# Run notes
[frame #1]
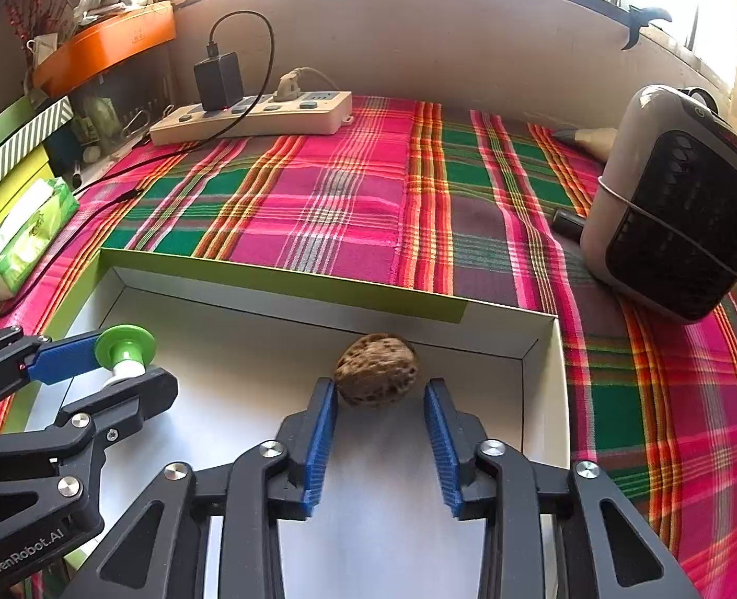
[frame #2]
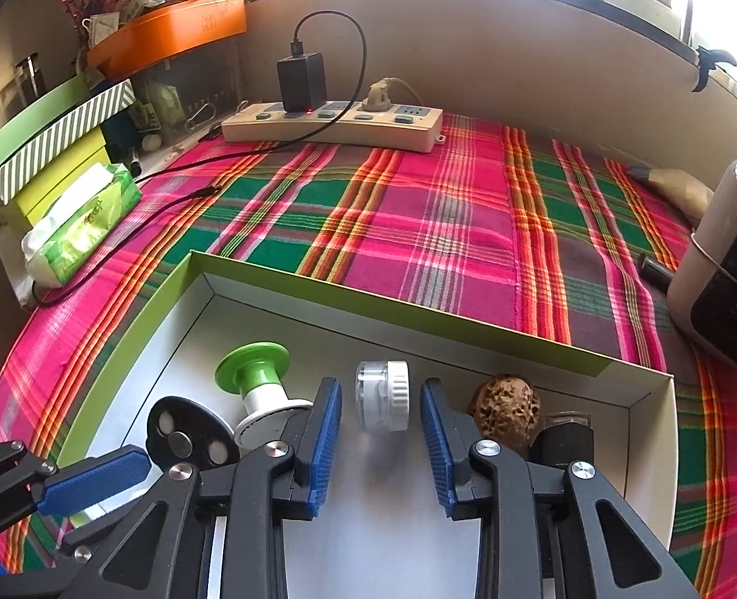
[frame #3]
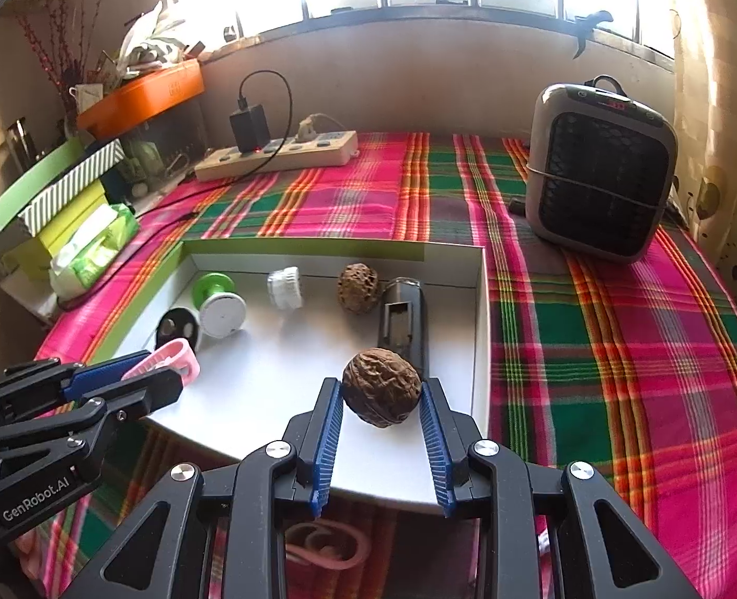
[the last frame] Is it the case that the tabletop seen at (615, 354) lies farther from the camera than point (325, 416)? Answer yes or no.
Yes.
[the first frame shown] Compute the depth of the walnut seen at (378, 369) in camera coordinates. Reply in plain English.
4.2 inches from the camera.
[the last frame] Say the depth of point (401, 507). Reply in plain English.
Roughly 4.5 inches from the viewpoint.
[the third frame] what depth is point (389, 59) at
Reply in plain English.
Around 15.9 inches.
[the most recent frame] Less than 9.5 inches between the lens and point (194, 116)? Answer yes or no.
No.
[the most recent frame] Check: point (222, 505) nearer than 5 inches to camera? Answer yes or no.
Yes.
